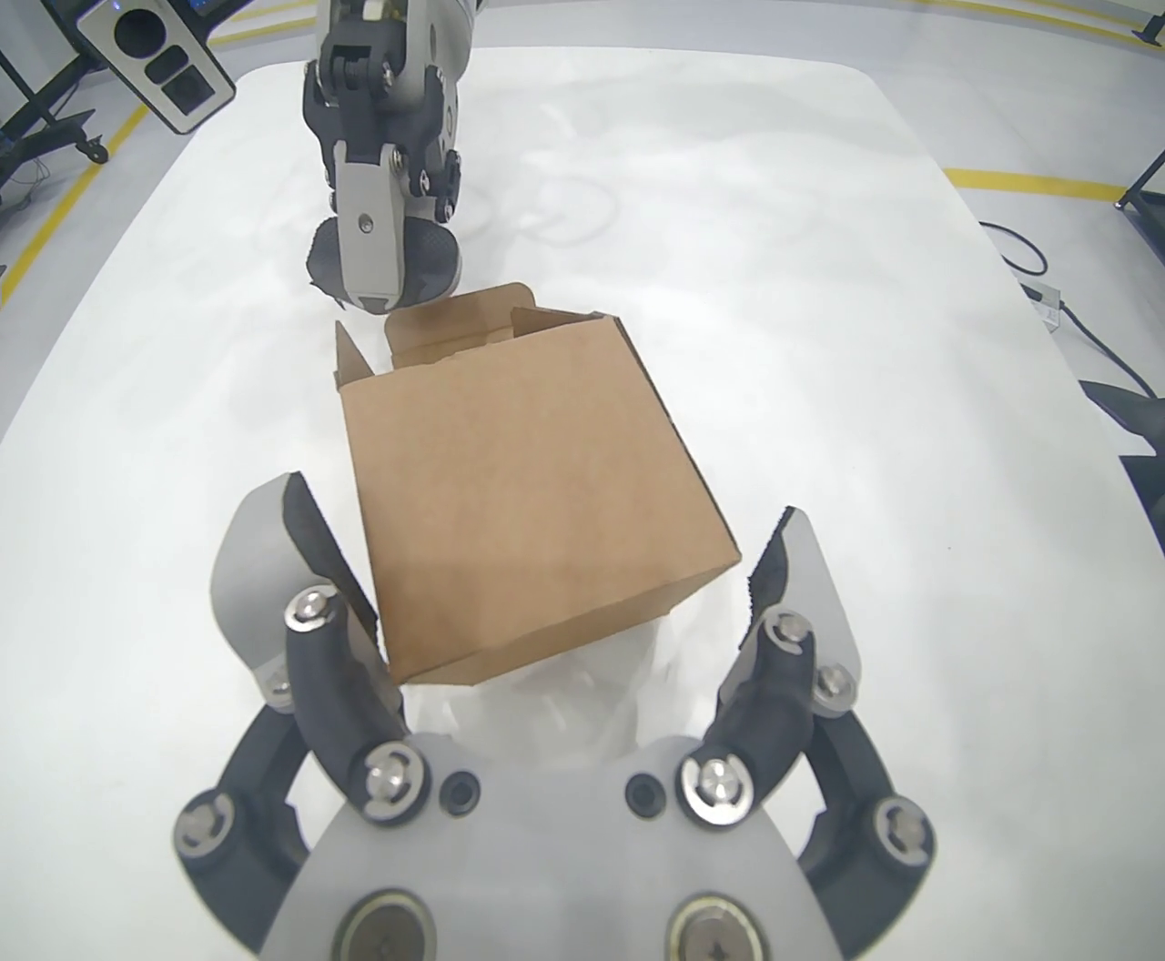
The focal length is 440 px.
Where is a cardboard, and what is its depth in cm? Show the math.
Position in the image: (540, 511)
Endpoints: (362, 514), (680, 439)
Apparent span = √((680 − 362)² + (514 − 439)²) = 327 px
Actual span ≈ 7.8 cm
Depth = focal length × actual span / apparent span = 440 × 7.8 / 327 = 10.5 cm
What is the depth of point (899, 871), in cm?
5.3
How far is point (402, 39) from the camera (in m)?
0.131
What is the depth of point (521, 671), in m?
0.162
